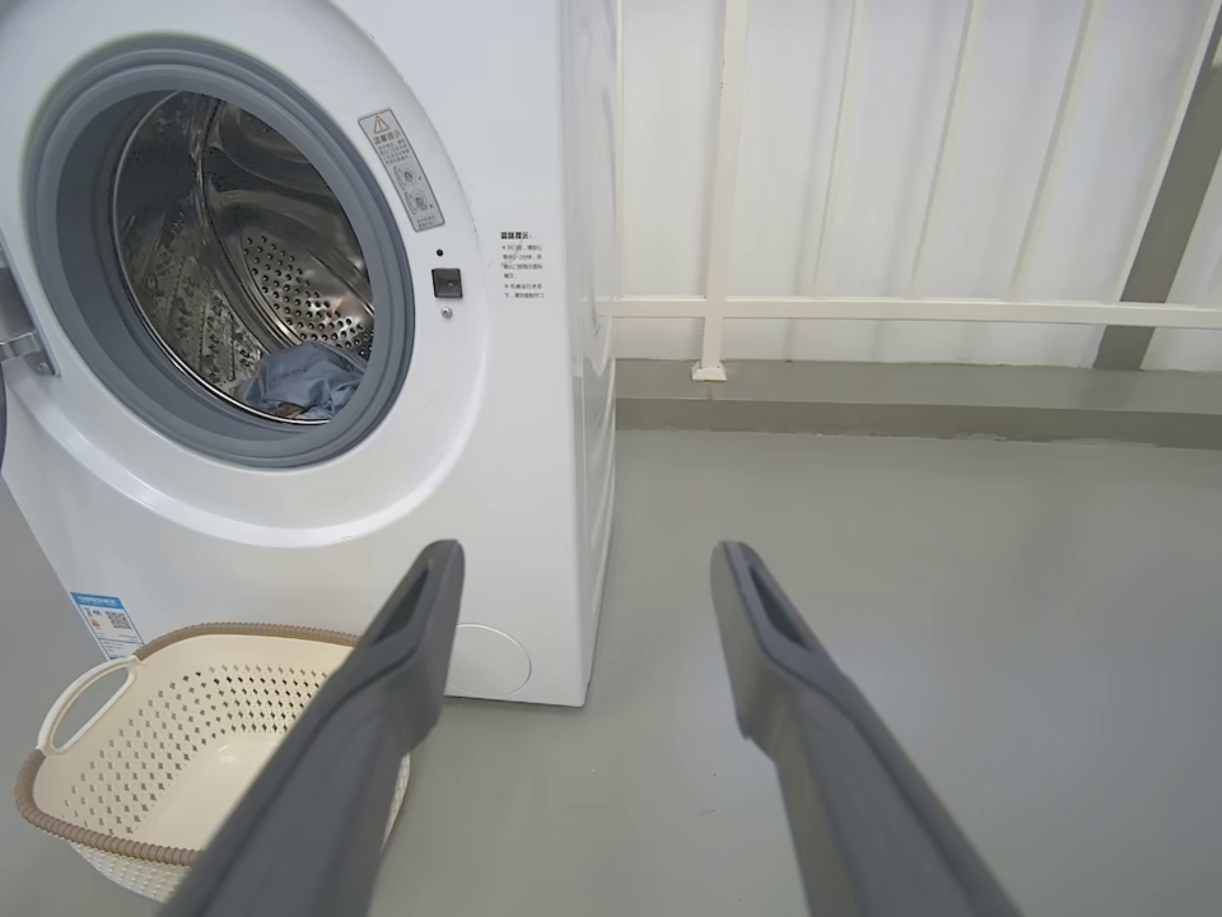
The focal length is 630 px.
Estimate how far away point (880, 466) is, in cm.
107.8
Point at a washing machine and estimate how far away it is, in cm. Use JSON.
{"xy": [186, 269], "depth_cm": 73.5}
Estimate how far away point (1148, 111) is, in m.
0.998
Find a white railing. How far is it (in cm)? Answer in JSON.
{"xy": [717, 307], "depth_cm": 119.4}
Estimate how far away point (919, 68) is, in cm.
101.2
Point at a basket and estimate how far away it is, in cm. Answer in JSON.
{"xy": [129, 791], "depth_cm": 55.0}
